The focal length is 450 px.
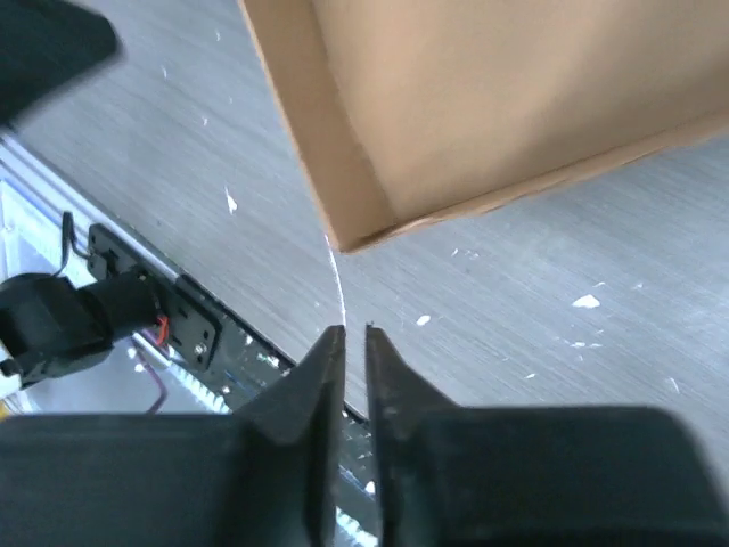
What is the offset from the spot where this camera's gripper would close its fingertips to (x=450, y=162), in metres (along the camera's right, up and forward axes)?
(0.059, 0.089, 0.124)

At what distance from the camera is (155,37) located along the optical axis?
0.363 metres

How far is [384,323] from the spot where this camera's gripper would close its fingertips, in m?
0.190

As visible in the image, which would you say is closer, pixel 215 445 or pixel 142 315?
pixel 215 445

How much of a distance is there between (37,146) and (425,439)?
24.29 inches

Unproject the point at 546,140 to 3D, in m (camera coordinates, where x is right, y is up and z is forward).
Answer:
(0.103, 0.076, 0.244)

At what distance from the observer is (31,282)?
0.364 metres

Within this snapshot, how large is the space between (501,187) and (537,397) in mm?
139

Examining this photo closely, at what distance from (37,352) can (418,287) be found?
0.303 m

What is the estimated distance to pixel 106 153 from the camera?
1.455ft

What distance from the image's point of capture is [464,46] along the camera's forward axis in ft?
0.819

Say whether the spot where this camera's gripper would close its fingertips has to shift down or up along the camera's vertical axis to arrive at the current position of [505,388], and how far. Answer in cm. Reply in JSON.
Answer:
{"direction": "down", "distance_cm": 5.6}

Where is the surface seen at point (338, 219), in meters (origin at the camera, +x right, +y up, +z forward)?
(-0.012, 0.036, 0.269)

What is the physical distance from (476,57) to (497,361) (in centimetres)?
18.9

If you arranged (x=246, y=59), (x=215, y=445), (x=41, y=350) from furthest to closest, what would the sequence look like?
1. (x=41, y=350)
2. (x=246, y=59)
3. (x=215, y=445)

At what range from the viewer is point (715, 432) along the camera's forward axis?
0.810 feet

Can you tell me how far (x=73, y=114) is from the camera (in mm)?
450

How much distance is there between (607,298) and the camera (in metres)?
0.254

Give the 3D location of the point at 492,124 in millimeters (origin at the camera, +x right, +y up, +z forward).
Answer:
(77, 88, 255)

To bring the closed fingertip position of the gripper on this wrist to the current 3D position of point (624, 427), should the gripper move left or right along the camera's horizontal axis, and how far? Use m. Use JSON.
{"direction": "right", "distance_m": 0.022}

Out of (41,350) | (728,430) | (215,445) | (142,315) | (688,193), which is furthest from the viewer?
(142,315)

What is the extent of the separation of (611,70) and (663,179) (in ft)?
0.199

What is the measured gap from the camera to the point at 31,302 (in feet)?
1.170

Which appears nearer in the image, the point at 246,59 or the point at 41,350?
the point at 246,59

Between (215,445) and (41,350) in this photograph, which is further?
(41,350)

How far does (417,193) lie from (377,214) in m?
0.029

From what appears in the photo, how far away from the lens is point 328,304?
0.359 metres
